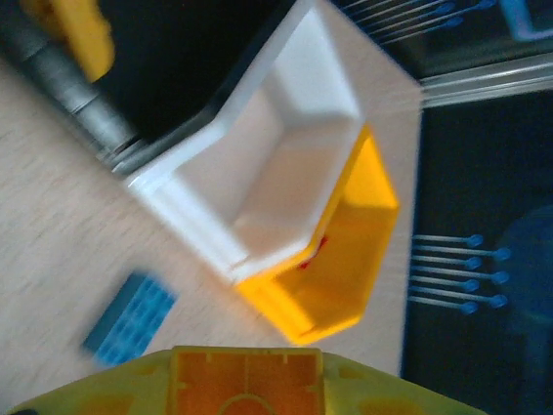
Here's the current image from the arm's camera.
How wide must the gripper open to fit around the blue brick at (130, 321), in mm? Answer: Looks like 36 mm.
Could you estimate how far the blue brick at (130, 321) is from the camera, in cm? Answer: It's 24.5 cm away.
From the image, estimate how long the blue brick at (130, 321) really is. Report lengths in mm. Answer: Roughly 62 mm at its longest.
